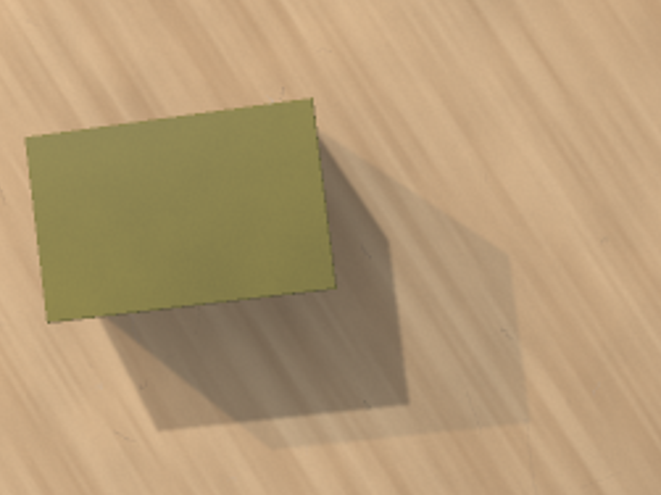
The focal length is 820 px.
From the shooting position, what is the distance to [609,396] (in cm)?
23.6

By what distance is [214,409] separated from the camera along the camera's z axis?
0.232 m

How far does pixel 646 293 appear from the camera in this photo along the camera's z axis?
0.236 meters

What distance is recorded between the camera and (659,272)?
237mm

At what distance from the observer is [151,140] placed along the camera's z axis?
0.615 feet

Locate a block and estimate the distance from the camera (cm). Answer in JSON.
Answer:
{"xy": [180, 211], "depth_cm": 18.8}

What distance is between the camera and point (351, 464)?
234mm

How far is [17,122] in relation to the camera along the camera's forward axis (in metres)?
0.230
